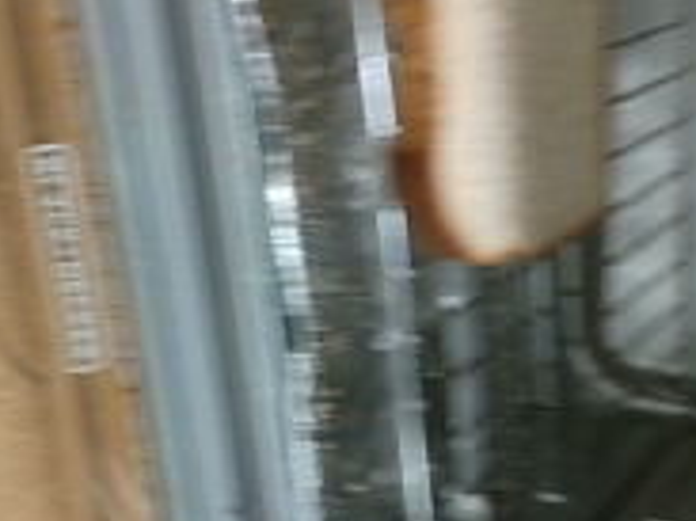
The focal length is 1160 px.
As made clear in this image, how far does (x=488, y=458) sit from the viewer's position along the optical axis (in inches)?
17.69

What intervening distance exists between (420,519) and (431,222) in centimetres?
8.7

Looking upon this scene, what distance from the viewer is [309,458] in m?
0.339

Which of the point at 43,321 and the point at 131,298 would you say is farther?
the point at 43,321

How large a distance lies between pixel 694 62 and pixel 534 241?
0.193 meters

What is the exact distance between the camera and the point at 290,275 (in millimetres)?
323

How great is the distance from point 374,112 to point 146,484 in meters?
0.135

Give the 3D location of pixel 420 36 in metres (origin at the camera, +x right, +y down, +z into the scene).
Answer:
(0.017, -0.052, 0.274)

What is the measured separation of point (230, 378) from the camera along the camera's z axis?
33.1cm

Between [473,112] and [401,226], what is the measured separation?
1.28 inches

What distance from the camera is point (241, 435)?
1.101 ft

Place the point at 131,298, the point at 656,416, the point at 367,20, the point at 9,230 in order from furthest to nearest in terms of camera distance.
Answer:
1. the point at 656,416
2. the point at 9,230
3. the point at 131,298
4. the point at 367,20

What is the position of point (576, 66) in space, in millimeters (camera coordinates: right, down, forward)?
(63, -53, 331)

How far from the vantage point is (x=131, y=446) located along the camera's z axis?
339 mm

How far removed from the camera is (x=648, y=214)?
1.600ft

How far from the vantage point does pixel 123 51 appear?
0.297 meters

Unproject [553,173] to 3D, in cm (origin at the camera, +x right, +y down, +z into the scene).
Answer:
(5.6, -2.4, 32.5)

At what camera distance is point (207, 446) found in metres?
0.334

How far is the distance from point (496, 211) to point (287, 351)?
72mm

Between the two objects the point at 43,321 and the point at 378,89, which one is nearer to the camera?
the point at 378,89

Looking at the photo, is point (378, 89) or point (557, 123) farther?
point (557, 123)

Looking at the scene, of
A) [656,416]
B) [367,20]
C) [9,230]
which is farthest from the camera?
[656,416]

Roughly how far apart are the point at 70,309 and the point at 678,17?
0.278 metres
